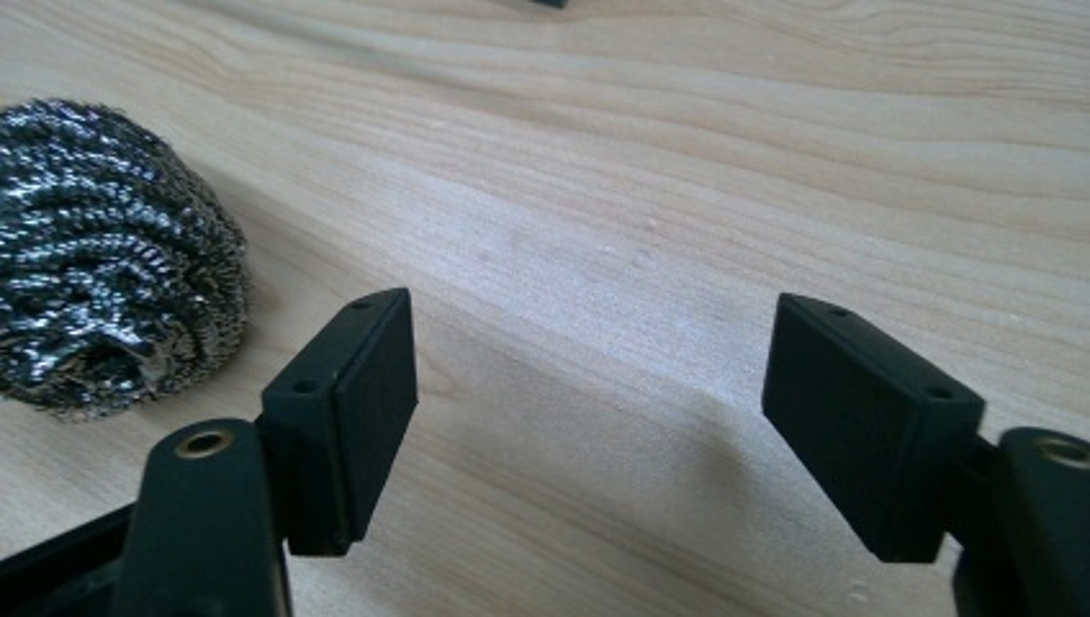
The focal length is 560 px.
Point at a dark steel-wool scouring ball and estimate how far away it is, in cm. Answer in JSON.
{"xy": [122, 245], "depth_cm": 9.1}
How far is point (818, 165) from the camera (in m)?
0.14
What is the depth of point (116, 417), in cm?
12.0
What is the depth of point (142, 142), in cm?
10.7
